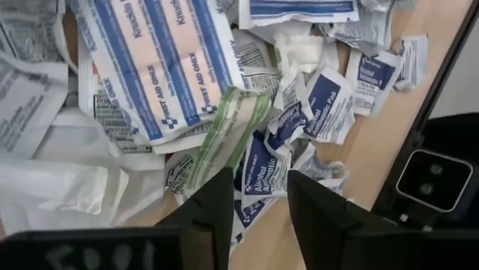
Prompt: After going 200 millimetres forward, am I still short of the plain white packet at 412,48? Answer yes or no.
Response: No

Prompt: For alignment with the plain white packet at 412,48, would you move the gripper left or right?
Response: Right

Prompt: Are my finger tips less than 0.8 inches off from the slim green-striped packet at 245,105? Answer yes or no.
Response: No

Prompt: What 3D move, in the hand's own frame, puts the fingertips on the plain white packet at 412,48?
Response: Right: 125 millimetres, up: 57 millimetres and forward: 108 millimetres

